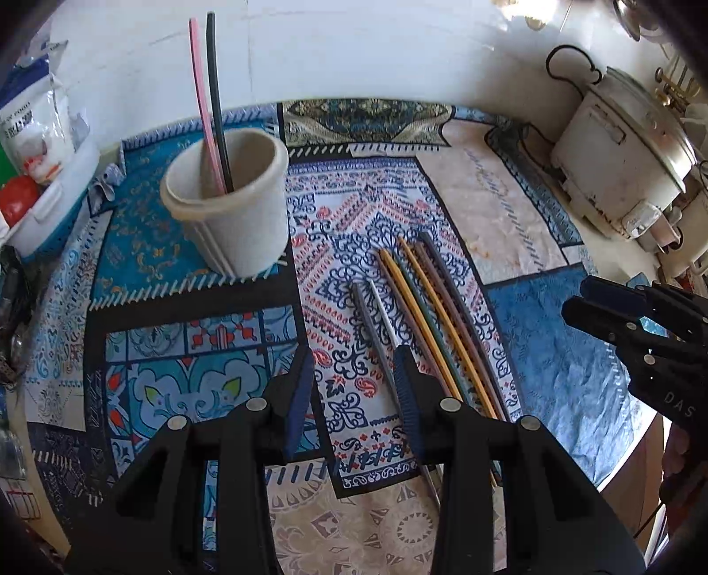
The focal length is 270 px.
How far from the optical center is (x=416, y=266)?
9.56 inches

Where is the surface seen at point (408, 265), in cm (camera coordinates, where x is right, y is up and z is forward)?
(4.9, 1.8, 24.8)

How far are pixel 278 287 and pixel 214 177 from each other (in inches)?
4.12

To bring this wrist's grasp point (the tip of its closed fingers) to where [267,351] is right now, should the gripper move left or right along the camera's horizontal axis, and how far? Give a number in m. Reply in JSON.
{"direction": "left", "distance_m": 0.066}

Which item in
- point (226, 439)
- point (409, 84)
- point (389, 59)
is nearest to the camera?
point (226, 439)

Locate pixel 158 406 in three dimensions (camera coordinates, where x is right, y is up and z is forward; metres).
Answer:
(-0.156, -0.097, 0.159)

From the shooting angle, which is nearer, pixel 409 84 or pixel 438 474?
pixel 438 474

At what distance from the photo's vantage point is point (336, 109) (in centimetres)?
29.2

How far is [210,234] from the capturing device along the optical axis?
158mm

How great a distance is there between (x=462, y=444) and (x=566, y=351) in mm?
264

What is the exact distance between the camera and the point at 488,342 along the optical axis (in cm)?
22.1

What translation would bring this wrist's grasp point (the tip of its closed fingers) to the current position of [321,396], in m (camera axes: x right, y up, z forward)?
(-0.024, -0.047, 0.055)

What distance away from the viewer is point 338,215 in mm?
264

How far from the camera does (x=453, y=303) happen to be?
234mm

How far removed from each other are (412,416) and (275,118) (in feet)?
1.158

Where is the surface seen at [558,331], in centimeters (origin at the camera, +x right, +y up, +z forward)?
(22.5, -5.2, 23.5)

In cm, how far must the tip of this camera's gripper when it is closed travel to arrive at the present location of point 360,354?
7.6

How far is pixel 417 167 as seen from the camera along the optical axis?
1.044 feet

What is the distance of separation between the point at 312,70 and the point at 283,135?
0.098m

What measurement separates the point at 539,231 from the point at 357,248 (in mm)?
256

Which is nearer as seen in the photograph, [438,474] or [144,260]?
[438,474]

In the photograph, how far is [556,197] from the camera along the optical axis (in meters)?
0.355

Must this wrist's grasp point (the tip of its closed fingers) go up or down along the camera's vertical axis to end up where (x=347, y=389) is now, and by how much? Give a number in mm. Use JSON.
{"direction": "down", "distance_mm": 43}

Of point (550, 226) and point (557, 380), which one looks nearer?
point (557, 380)

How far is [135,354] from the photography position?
17.3 centimetres

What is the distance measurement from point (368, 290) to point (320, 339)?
58 millimetres

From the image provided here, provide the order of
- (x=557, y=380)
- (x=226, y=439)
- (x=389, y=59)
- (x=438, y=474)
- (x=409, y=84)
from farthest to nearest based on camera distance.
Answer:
(x=409, y=84) > (x=389, y=59) > (x=557, y=380) > (x=438, y=474) > (x=226, y=439)
